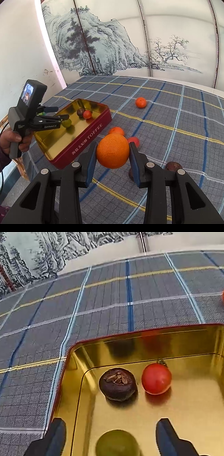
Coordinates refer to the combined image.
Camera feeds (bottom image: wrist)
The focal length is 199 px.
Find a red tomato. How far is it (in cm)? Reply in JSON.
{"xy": [156, 378], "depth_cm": 18.8}
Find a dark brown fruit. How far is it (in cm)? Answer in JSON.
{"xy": [118, 384], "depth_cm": 20.1}
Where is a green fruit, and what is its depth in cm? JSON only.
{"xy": [117, 450], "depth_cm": 14.5}
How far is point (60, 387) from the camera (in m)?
0.182
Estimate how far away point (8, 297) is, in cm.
54.1
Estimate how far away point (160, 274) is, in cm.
37.0
